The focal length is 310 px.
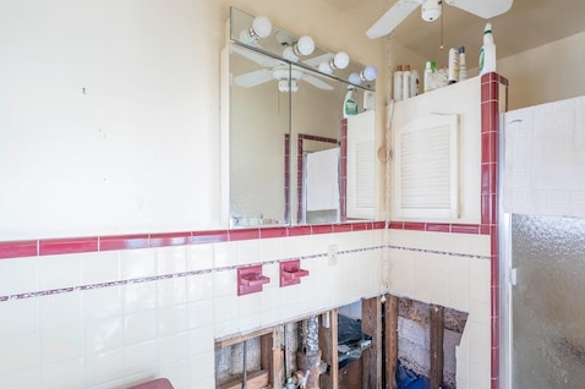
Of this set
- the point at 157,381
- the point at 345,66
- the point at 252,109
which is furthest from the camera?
the point at 345,66

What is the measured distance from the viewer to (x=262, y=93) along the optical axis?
1.36 metres

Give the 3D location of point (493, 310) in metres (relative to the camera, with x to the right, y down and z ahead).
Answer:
(0.90, 0.52, 1.30)

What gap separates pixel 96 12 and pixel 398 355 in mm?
2140

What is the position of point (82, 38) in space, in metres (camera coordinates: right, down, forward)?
(-0.64, -0.48, 1.05)

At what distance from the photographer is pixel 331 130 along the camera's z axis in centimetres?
162

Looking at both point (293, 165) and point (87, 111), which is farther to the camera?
point (293, 165)

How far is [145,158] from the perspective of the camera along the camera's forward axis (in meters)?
1.13

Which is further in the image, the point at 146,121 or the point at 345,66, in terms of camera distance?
the point at 345,66

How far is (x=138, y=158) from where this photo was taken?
1121mm

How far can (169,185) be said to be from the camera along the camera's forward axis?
1.17 m

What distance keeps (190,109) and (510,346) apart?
65.9 inches

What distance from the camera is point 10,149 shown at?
37.3 inches

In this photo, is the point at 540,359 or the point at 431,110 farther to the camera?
the point at 431,110

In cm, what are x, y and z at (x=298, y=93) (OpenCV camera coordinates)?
(3, -46, 147)

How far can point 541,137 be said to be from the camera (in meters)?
1.19

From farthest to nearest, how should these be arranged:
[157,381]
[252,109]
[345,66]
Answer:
[345,66] → [252,109] → [157,381]

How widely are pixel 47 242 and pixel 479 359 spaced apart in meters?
1.72

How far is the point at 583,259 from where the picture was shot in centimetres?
110

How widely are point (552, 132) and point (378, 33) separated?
2.61 feet

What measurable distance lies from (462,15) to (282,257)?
1571mm

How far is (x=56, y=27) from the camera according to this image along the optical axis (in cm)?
102

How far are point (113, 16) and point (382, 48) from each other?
139 centimetres
